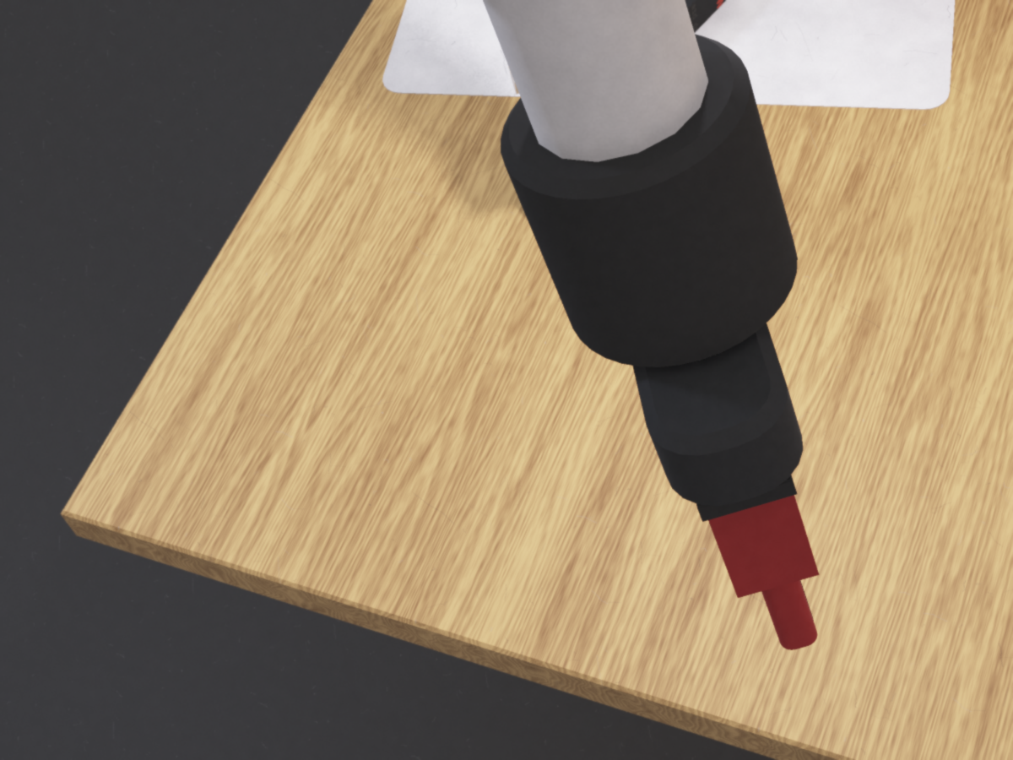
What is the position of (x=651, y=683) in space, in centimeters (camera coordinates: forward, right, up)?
(82.2, 7.2, -15.2)

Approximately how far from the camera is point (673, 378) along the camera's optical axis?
15.26 inches

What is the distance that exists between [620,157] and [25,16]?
7.144ft

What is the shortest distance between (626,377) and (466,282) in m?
0.123

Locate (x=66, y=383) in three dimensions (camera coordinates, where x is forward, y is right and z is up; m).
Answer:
(1.960, -0.526, -0.005)

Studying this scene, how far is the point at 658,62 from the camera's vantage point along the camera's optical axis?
34.2 centimetres

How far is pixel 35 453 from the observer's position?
6.261 feet

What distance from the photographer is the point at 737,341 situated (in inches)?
15.10

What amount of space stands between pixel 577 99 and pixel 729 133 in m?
0.035

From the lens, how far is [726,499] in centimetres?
38.3

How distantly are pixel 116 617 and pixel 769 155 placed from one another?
150.4 centimetres

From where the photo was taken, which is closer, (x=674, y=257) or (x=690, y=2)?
(x=674, y=257)

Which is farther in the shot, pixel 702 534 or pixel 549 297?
pixel 549 297

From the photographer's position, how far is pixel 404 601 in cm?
86.9

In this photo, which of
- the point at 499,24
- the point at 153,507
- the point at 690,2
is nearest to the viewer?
the point at 499,24

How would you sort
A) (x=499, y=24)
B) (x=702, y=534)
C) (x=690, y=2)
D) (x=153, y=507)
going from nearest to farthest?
(x=499, y=24) < (x=702, y=534) < (x=153, y=507) < (x=690, y=2)

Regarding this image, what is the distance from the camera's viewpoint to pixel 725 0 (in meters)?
1.084

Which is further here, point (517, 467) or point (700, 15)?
point (700, 15)

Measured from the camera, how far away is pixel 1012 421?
2.868ft

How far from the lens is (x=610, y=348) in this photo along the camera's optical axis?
0.390 m

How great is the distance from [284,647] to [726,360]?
4.555 feet

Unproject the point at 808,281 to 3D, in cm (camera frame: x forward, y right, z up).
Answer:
(94.7, 17.4, 5.7)

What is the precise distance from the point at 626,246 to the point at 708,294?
25 millimetres
